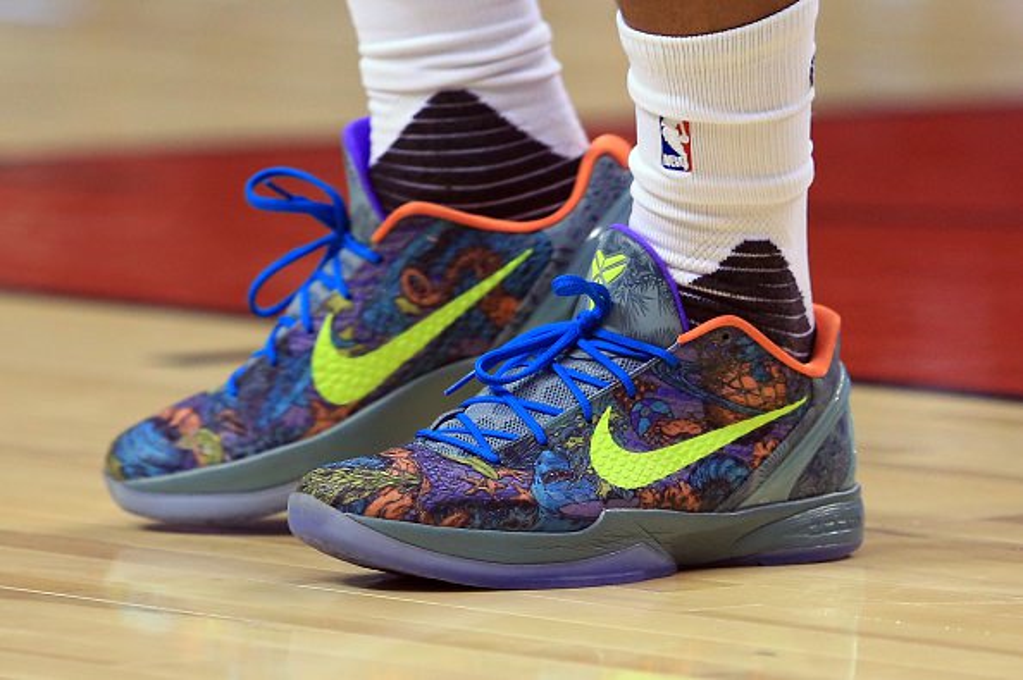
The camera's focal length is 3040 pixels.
Input: Please tell me how long the basketball shoe at (x=610, y=450) is. No need to be exact.
Output: Best guess, 0.3 m.
